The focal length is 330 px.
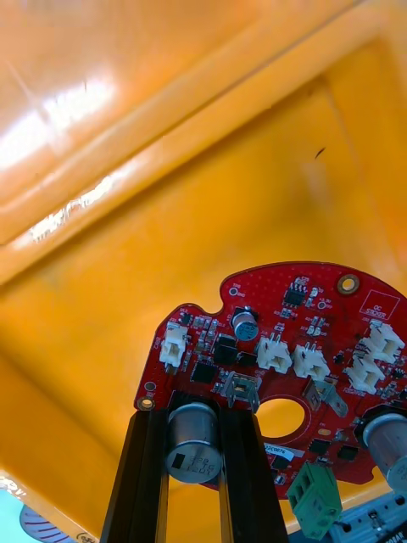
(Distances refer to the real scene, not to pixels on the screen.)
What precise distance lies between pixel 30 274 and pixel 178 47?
7.01 inches

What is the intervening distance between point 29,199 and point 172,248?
10.3 centimetres

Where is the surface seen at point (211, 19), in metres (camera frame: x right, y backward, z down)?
(0.009, -0.186, -0.137)

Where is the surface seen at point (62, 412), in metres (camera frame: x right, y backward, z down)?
(-0.117, -0.290, 0.131)

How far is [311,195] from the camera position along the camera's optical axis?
8.91 inches

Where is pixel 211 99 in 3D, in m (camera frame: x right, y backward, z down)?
(0.007, -0.143, -0.070)

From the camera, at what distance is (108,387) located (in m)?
0.282

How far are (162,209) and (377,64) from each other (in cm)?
14.0

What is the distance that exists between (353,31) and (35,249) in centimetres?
17.3

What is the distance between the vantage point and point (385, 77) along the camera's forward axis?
0.150 m

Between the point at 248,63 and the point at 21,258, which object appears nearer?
the point at 248,63

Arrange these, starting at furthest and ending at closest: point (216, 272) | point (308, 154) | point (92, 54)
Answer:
point (216, 272), point (308, 154), point (92, 54)

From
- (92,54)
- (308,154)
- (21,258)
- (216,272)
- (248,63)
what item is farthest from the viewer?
(216,272)

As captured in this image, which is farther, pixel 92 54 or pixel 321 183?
pixel 321 183

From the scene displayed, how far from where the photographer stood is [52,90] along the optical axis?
0.196 meters

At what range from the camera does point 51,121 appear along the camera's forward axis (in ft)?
0.663

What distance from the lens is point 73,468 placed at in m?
0.276

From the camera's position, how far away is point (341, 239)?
0.240 meters

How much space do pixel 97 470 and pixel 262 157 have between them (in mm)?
298

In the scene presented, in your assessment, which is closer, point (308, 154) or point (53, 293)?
point (308, 154)

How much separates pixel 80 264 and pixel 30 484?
16.5cm

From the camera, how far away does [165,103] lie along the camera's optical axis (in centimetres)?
14.2

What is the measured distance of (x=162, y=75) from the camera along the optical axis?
0.195 m
